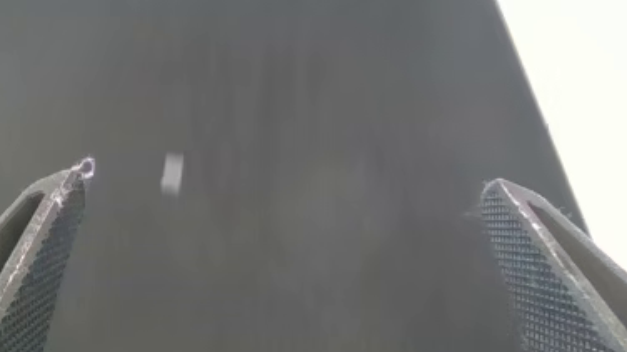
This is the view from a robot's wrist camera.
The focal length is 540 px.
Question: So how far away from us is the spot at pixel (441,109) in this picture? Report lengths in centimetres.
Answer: Estimated at 45 centimetres.

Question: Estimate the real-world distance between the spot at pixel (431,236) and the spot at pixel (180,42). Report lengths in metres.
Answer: Roughly 0.28 metres.

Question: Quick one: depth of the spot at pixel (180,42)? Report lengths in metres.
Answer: Maybe 0.49 metres.

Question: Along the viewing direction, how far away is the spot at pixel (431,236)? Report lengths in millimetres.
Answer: Somewhere near 376 millimetres.

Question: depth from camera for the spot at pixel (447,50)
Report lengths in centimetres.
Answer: Looks like 50 centimetres.

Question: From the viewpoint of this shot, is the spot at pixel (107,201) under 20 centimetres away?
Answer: no

